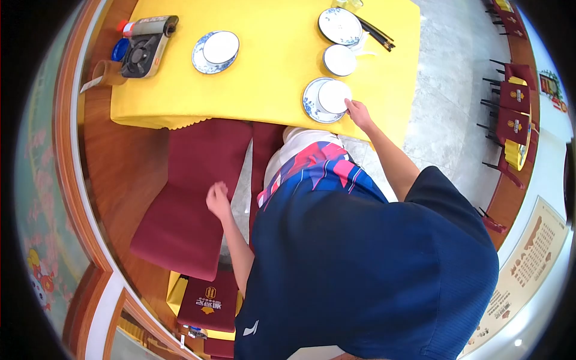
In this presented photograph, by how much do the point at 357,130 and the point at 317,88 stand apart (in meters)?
0.227

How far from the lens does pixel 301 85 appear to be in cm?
55.0

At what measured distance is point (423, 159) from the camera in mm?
1684

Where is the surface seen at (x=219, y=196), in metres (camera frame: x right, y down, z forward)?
(-0.247, 0.038, 0.547)

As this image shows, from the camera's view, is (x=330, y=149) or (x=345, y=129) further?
(x=345, y=129)

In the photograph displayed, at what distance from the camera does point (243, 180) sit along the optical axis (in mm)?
1474

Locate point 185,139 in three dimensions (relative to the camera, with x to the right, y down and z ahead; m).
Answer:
(-0.589, -0.236, 0.820)

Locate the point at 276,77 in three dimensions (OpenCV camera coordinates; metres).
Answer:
(-0.071, -0.351, 0.532)

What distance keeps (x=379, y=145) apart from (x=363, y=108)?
0.142 meters

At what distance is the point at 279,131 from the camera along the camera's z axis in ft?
2.839

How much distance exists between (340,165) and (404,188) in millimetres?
172

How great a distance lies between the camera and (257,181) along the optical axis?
96.5 cm

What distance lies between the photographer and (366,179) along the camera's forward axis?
0.373m

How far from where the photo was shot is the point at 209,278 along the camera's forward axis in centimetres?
60.6

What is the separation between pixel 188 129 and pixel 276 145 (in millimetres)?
485

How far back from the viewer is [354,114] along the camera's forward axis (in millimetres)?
525

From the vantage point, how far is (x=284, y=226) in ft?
0.963

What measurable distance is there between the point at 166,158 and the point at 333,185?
3.252 ft

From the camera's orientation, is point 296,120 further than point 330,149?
Yes

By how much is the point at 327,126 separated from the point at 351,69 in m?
0.226
